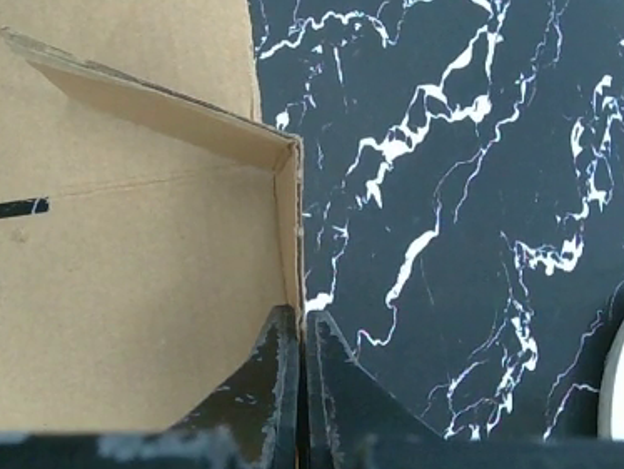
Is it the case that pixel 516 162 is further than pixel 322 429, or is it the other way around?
pixel 516 162

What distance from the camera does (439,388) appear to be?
12.52 inches

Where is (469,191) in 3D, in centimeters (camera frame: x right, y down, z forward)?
(8.4, -2.3, 34.8)

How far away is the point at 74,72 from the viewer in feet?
0.528

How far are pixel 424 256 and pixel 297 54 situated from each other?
4.51 inches

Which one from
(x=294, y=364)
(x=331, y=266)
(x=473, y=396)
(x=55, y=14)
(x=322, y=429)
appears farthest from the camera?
(x=473, y=396)

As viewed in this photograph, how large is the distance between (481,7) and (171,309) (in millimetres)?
283

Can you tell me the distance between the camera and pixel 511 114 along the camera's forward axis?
376 mm

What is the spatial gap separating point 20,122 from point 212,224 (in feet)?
0.182

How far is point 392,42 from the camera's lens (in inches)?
12.99

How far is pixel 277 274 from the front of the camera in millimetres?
180

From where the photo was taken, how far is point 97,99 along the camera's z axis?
16.7 cm

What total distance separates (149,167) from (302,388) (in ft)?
0.306

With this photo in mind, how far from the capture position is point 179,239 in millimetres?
175

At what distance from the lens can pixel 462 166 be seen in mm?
347

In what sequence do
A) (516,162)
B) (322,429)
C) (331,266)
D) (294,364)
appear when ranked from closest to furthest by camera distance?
(322,429), (294,364), (331,266), (516,162)

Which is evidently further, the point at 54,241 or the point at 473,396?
the point at 473,396

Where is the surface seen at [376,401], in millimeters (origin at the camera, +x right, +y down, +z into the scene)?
(9, 23, 91)

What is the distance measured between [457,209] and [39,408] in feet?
0.770

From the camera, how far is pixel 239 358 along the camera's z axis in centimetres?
17.5

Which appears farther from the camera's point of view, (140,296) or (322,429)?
(140,296)

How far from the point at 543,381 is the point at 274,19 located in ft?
0.787

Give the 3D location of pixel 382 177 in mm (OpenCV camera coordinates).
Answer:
(34, -27, 314)
